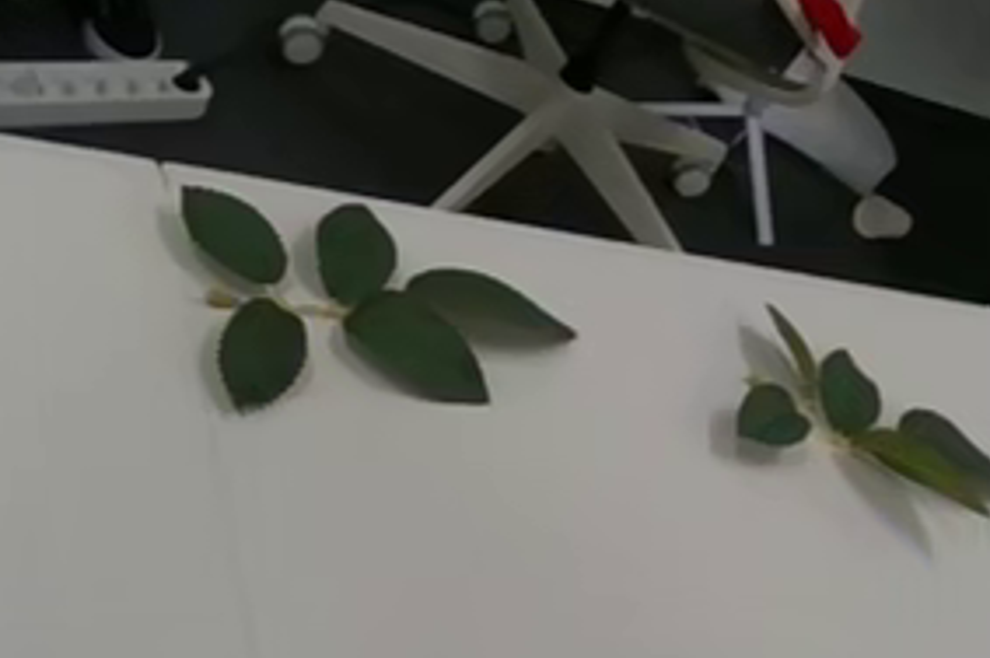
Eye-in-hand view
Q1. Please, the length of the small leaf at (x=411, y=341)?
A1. 5.3 centimetres

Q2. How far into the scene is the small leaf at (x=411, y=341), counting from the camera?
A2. 48.1 centimetres

